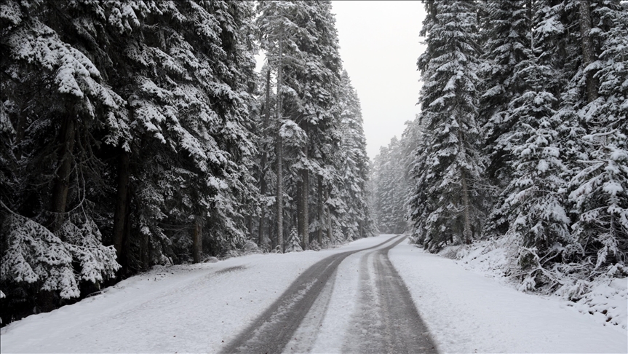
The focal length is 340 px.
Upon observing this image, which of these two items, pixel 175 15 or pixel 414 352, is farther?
pixel 175 15

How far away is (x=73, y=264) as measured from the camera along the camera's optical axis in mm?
8820

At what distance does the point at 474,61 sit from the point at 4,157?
77.1 ft

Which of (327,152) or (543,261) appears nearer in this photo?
(543,261)

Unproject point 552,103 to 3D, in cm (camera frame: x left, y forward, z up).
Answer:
(-1115, 1566, 342)

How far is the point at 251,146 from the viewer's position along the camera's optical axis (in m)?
16.9

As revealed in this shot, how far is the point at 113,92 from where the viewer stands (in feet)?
29.0

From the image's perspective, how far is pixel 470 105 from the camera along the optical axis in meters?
19.3

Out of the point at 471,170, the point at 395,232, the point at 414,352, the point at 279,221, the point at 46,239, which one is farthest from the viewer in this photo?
the point at 395,232

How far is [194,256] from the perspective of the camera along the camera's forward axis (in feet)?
56.4

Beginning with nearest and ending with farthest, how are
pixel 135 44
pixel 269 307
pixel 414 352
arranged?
pixel 414 352 → pixel 269 307 → pixel 135 44

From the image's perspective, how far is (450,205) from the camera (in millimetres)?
19938

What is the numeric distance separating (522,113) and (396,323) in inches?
430

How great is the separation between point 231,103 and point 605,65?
1434 centimetres

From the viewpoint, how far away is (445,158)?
66.7 ft

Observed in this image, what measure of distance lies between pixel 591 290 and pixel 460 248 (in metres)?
11.0

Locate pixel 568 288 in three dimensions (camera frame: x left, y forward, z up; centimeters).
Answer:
(-716, 942, -314)

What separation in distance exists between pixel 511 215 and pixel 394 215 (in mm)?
62488

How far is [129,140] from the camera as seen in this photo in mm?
10133

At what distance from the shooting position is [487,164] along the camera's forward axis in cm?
1939

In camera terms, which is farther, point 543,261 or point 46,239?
point 543,261

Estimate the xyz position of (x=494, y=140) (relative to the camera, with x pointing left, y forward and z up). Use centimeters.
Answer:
(-990, 1839, 198)

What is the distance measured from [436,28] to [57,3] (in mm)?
18794
